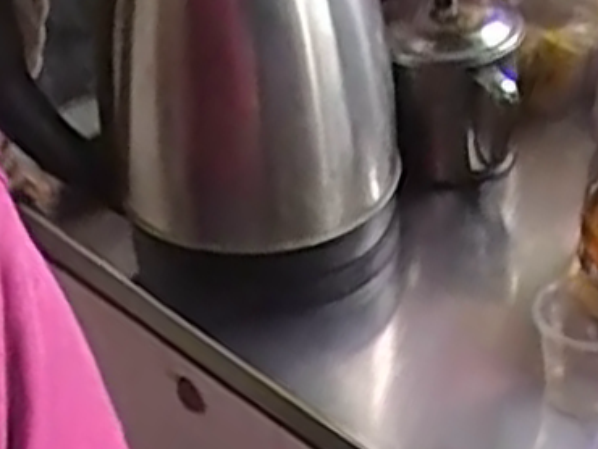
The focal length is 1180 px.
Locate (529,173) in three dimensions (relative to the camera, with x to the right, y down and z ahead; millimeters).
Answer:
(155, -34, 789)

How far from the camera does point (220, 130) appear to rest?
61.7 centimetres

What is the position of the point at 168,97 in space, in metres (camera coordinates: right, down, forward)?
(-0.066, -0.065, 0.615)

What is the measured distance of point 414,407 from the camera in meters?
0.91

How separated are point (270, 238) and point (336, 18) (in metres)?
0.12

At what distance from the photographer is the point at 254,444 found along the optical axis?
649 mm

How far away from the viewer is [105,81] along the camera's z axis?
2.072 feet

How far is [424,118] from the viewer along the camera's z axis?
0.74 meters

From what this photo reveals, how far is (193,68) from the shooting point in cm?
60.6

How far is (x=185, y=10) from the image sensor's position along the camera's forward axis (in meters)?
0.59

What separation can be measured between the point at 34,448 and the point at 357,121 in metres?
0.43

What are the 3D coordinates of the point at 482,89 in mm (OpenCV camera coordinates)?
(112, -83, 720)

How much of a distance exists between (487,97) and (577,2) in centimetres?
12.3

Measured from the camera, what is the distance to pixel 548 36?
0.81 m

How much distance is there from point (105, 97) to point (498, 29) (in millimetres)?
260

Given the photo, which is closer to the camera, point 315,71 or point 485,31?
point 315,71

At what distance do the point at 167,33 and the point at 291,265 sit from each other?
0.474 feet

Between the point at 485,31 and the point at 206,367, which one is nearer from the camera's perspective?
the point at 206,367

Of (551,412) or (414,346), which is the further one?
(414,346)

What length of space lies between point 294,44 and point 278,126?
44 mm

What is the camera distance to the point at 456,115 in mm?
738

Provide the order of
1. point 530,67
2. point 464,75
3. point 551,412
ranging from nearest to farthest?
point 551,412
point 464,75
point 530,67

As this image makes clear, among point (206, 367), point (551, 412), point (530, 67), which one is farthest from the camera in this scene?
point (530, 67)
